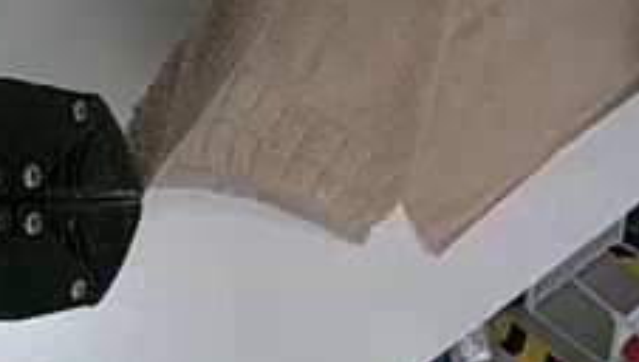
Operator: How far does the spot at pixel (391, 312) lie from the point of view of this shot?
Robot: The spot at pixel (391, 312) lies at roughly 57cm from the camera.
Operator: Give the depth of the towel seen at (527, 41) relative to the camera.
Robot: From the lens, the towel seen at (527, 41) is about 48cm away.
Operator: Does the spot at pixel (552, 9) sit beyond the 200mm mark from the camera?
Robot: Yep
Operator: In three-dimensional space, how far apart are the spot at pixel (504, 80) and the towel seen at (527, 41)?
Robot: The real-world distance between the spot at pixel (504, 80) and the towel seen at (527, 41) is approximately 3cm.
